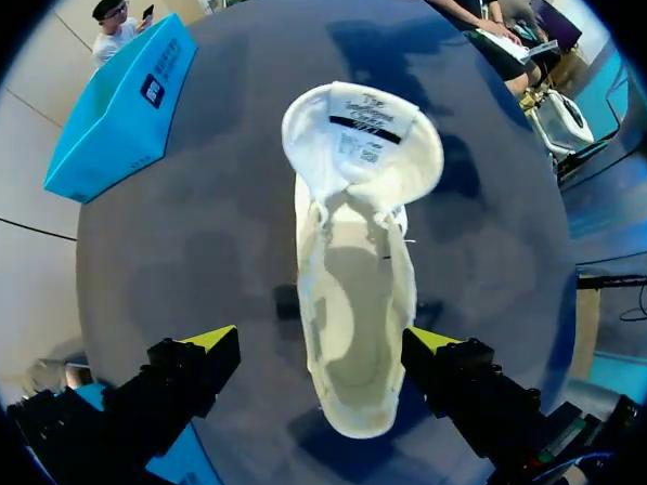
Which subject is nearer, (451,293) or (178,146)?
(451,293)

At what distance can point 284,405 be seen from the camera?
0.22 meters

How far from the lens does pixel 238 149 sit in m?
0.27

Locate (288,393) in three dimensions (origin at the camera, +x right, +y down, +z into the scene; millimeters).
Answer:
(-39, 172, 219)

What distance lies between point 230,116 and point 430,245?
325 millimetres

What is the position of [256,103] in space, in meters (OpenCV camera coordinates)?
(-0.099, -0.207, 0.285)

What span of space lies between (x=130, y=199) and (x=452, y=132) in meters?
0.51

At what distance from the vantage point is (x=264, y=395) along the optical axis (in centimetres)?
22.0

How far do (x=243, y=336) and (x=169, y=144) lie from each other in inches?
12.56

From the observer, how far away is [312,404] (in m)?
0.21

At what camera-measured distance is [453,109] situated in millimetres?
257

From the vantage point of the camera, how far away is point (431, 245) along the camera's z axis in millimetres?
232

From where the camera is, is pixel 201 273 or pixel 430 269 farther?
pixel 201 273

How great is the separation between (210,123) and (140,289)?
27.3 centimetres

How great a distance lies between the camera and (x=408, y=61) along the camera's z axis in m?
0.28

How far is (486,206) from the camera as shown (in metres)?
0.23

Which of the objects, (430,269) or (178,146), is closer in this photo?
(430,269)
